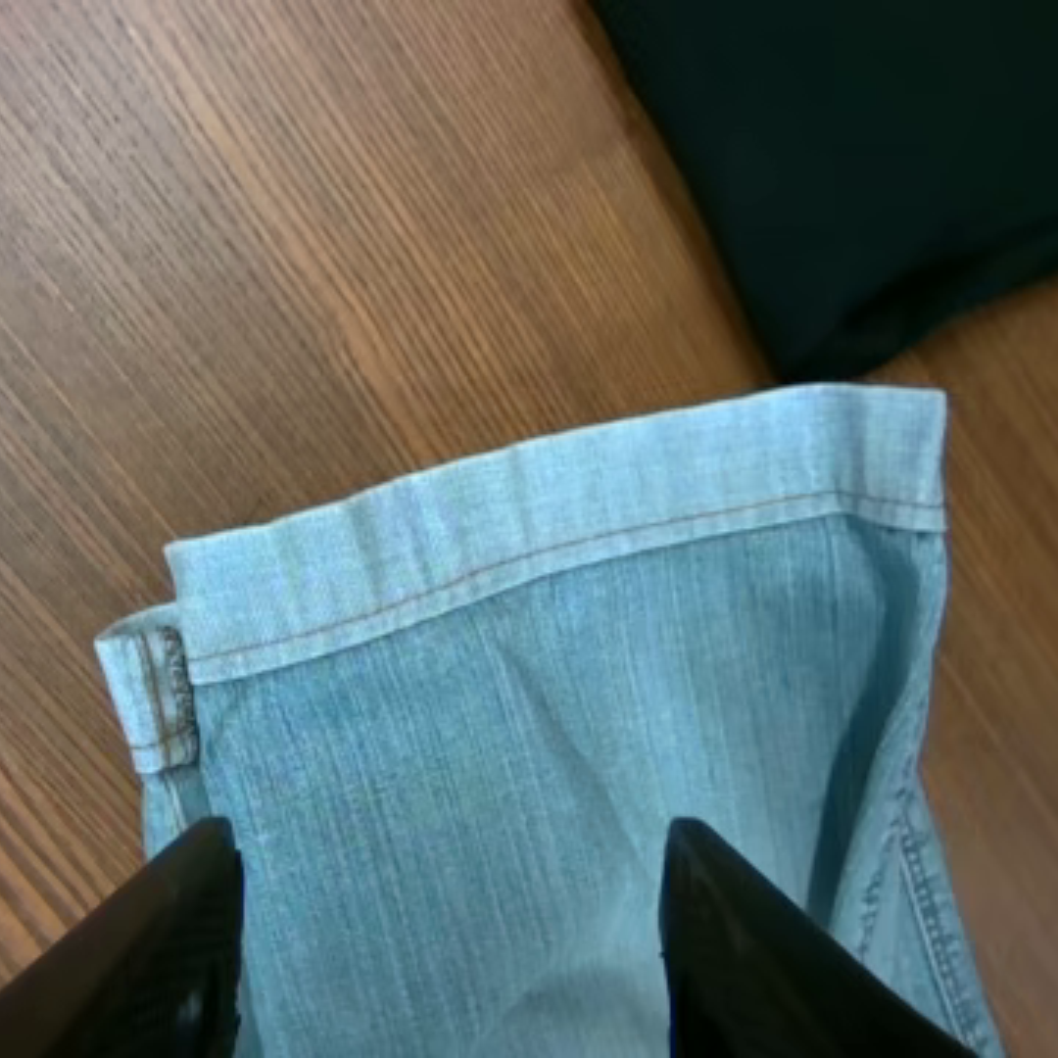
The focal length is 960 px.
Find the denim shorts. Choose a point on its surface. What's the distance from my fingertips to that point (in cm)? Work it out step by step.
Where the fingertips would meet: at (449, 869), depth ~ 9.5 cm
Denim shorts: at (580, 642), depth ~ 25.6 cm
Forward = object depth - fingertip depth = 25.6 - 9.5 = 16.1 cm
Right of the fingertips ~ 3.3 cm
Down from the fingertips ~ -0.4 cm
Total distance = sqrt(forward**2 + right**2 + down**2) = sqrt(16.1**2 + 3.3**2 + (-0.4)**2) = 16.4 cm
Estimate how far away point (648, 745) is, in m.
0.261
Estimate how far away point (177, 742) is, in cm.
23.5
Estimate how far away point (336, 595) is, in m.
0.242
